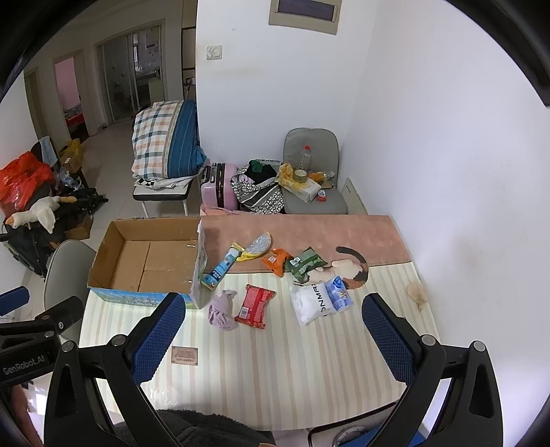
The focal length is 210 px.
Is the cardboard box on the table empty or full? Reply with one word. Empty
Which object has the greater depth, the lilac cloth at (221,309) or the blue tube at (220,268)? The blue tube
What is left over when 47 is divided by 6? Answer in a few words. A remainder of 5
distance camera the red packet at (256,306)
Measure in centimetres. Roughly is fine. About 53 cm
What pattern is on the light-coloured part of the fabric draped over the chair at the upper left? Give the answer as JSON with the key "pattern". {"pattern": "checked"}
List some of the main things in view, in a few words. Cardboard box, table, packets, chairs, bottle, gripper jaws
Find the depth of the orange packet at (276,260). Measure in centimetres. Roughly is fine. About 62 cm
